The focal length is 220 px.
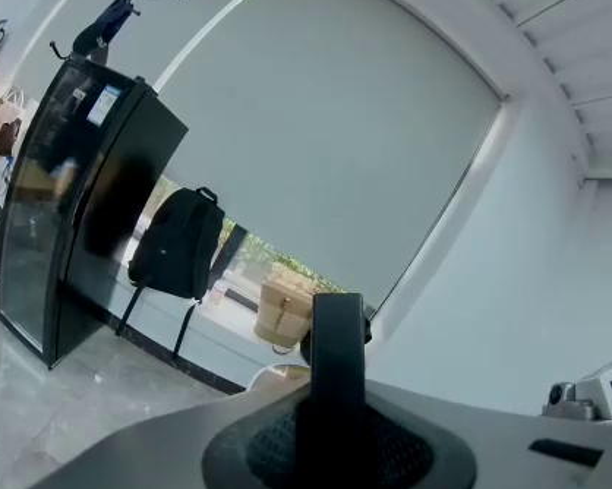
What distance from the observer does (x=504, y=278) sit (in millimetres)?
1096

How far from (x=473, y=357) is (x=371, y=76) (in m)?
1.932

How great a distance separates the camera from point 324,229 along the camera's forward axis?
4.017 ft

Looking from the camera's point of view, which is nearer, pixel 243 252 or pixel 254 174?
pixel 254 174

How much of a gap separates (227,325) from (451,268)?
3.998ft

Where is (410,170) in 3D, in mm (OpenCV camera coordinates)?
(619, -459, 1230)

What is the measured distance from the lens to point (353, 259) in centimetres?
125.8

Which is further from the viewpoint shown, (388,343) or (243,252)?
(243,252)

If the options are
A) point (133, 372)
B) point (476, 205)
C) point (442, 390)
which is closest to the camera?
point (133, 372)

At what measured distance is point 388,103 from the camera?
117.3 cm

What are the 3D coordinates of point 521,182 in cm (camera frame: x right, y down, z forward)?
(137.1, -44.9, 104.3)

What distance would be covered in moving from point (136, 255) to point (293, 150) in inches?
36.15

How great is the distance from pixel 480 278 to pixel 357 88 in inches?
52.87

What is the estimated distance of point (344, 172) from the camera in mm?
1200

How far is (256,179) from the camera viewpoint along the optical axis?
1.167m

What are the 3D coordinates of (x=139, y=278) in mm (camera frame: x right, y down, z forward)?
(-737, 135, 866)

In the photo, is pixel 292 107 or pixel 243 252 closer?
pixel 292 107

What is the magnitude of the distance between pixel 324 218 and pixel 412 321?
29.33 inches

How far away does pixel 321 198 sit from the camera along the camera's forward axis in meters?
1.205

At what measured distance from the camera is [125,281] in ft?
3.096

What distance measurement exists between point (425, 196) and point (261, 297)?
44.57 inches

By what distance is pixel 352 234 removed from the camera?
4.072 ft

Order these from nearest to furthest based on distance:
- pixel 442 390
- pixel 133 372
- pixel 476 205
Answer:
pixel 133 372 → pixel 476 205 → pixel 442 390
